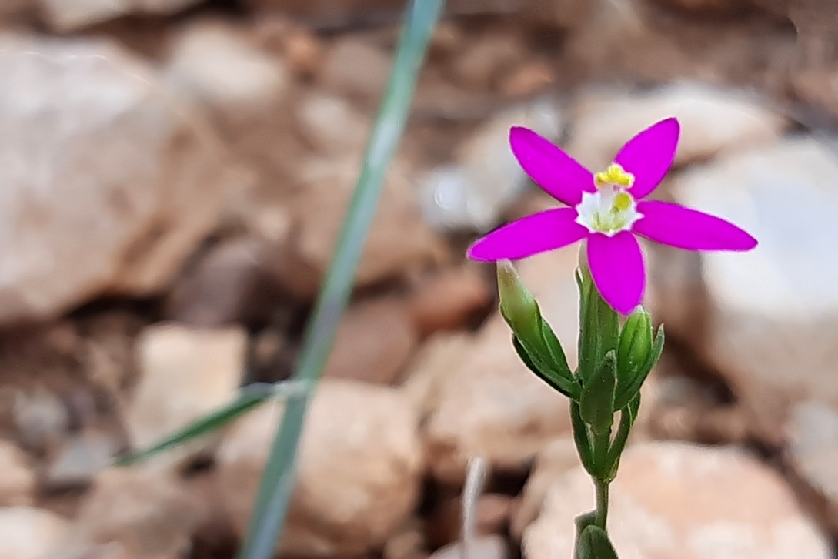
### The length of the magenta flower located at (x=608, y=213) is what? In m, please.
0.013

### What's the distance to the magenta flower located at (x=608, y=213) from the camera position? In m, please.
0.068

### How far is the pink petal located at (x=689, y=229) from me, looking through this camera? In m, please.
0.066

